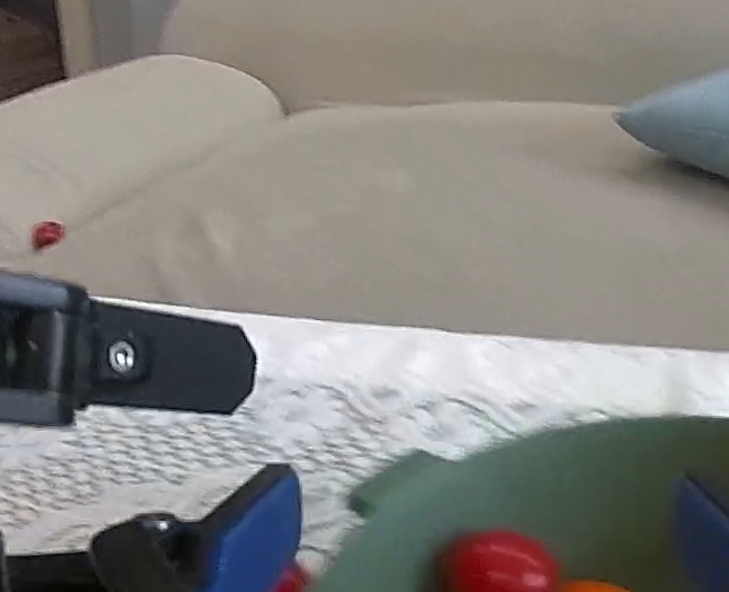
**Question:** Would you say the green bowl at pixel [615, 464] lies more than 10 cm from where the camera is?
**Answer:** Yes.

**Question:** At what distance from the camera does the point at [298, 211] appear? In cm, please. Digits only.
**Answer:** 73.7

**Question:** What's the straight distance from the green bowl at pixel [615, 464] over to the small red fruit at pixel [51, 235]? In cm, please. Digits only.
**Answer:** 70.8

